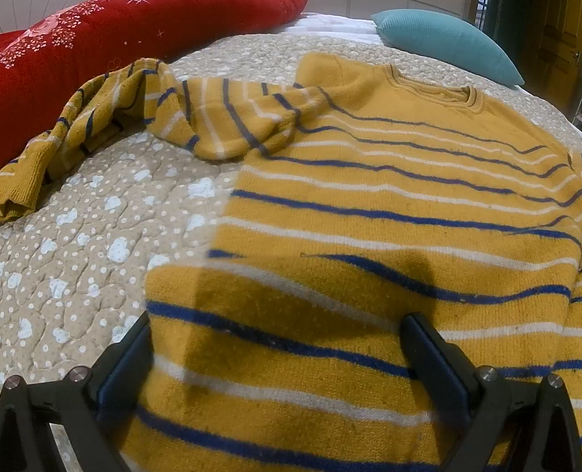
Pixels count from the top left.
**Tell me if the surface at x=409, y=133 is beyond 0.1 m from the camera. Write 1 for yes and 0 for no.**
1

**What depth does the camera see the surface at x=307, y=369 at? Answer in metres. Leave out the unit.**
0.079

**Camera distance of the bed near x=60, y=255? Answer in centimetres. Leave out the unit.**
10.9

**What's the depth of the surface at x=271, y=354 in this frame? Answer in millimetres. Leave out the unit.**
80

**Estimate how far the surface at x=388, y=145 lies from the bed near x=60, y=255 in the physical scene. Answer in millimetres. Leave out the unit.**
216

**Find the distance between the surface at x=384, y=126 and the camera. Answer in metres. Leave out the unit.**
0.198

